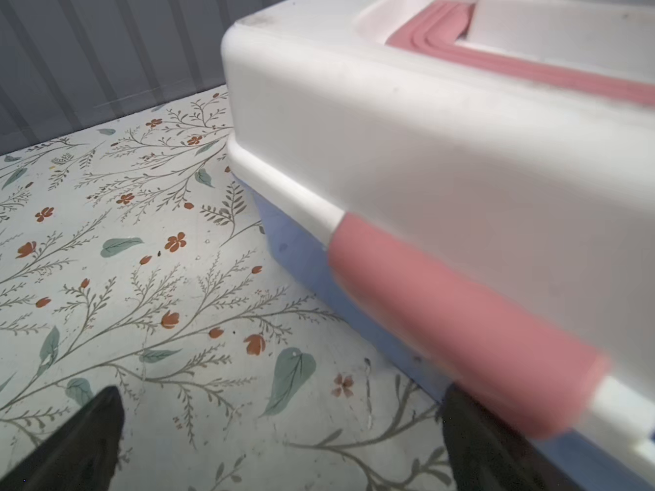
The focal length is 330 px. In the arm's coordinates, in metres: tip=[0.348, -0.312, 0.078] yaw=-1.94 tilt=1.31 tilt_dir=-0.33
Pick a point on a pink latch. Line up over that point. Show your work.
Pink latch: pixel (463, 323)
Going straight down, the gripper lands at: (303, 471)
Offset right in the picture: about 0.049 m
Offset up in the picture: about 0.007 m
Picture right, in the arm's axes = (cos(yaw), sin(yaw)) = (cos(-1.94), sin(-1.94)) = (-0.361, -0.933)
Picture up, in the arm's axes = (-sin(yaw), cos(yaw)) = (0.933, -0.361)
Move = offset right * picture right + offset up * picture up = 0.049 * (-0.361, -0.933) + 0.007 * (0.933, -0.361) = (-0.011, -0.048) m
Goal = tip + move = (0.348, -0.312) + (-0.011, -0.048) = (0.337, -0.360) m
Length of the move = sqrt((-0.011)^2 + (-0.048)^2) = 0.049 m
Lined up to begin with (within 0.02 m)? 0.049 >= 0.02, so no
